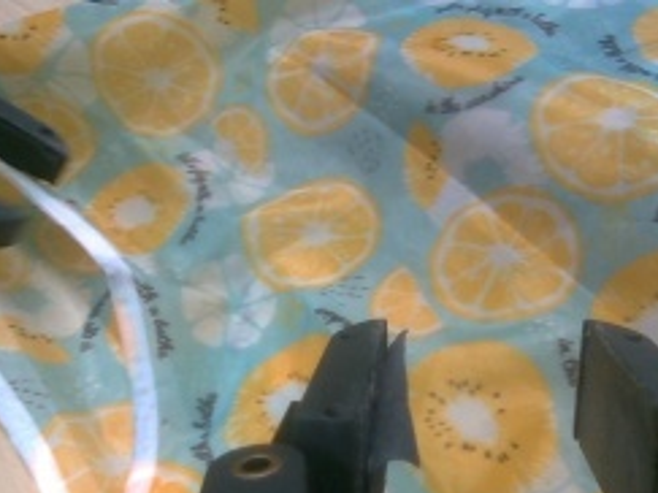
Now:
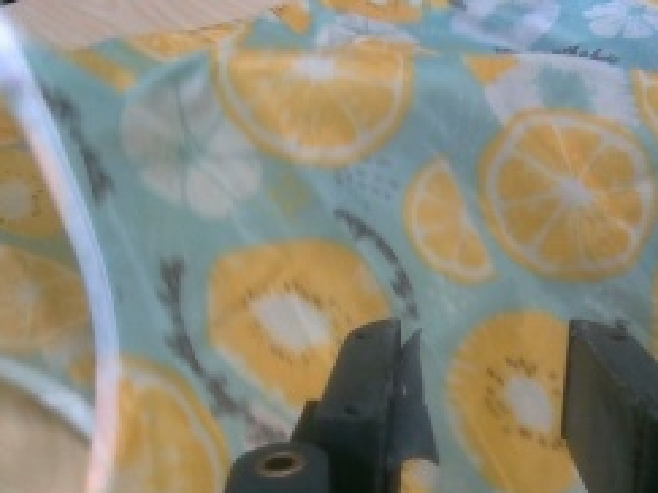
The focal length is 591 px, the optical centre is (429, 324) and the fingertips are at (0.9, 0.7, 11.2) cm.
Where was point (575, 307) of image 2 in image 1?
[517, 333]
